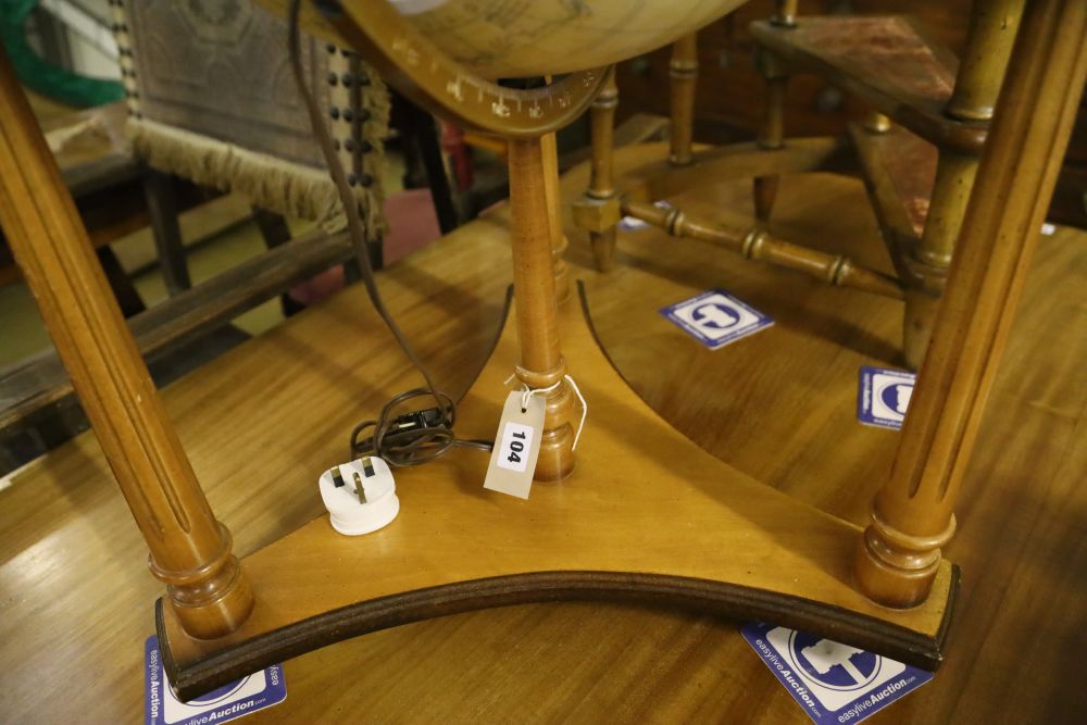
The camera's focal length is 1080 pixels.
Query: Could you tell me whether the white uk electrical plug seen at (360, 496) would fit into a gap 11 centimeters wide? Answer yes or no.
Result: Yes.
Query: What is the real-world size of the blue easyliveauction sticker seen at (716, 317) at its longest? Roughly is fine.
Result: About 10 centimeters.
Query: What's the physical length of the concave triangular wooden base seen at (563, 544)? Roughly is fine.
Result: About 48 centimeters.
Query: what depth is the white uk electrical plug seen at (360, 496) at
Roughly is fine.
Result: About 67 centimeters.
